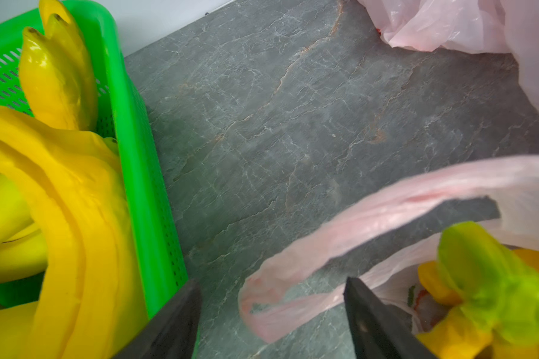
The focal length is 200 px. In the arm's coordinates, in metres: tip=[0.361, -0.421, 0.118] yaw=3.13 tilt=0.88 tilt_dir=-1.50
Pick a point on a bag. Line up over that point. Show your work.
Bag: pixel (474, 26)
Where the gripper would land: (279, 279)
Gap right in the picture: about 0.200 m
Gap up in the picture: about 0.214 m
Picture right, in the arm's axes = (cos(yaw), sin(yaw)) = (cos(3.13), sin(3.13)) = (-1.000, 0.012)
Picture up, in the arm's axes = (-sin(yaw), cos(yaw)) = (-0.012, -1.000)
Move = gap right * picture right + gap up * picture up = 0.200 * (-1.000, 0.012) + 0.214 * (-0.012, -1.000) = (-0.203, -0.212) m
Target = tip + move = (0.361, -0.421) + (-0.203, -0.212) = (0.158, -0.633) m
Distance to move = sqrt((-0.203)^2 + (-0.212)^2) = 0.294 m
Lined up to begin with (within 0.02 m)? 0.294 >= 0.02, so no
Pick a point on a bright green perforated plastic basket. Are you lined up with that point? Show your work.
Bright green perforated plastic basket: pixel (123, 118)
Where the gripper would land: (279, 279)
Gap right in the picture: about -0.101 m
Gap up in the picture: about 0.099 m
Picture right, in the arm's axes = (cos(yaw), sin(yaw)) = (cos(3.13), sin(3.13)) = (-1.000, 0.012)
Picture up, in the arm's axes = (-sin(yaw), cos(yaw)) = (-0.012, -1.000)
Move = gap right * picture right + gap up * picture up = -0.101 * (-1.000, 0.012) + 0.099 * (-0.012, -1.000) = (0.100, -0.100) m
Target = tip + move = (0.361, -0.421) + (0.100, -0.100) = (0.461, -0.521) m
Distance to move = sqrt(0.100^2 + (-0.100)^2) = 0.141 m
Lined up (within 0.02 m)? 0.141 >= 0.02, so no
